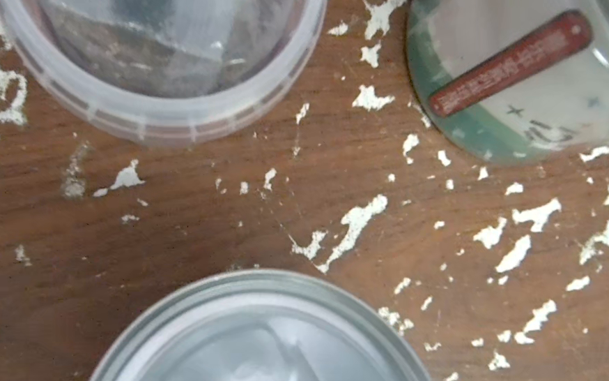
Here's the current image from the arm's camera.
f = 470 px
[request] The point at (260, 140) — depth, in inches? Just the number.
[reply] 6.4
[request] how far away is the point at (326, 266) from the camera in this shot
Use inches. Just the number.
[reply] 6.5
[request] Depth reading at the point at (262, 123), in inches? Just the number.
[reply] 6.4
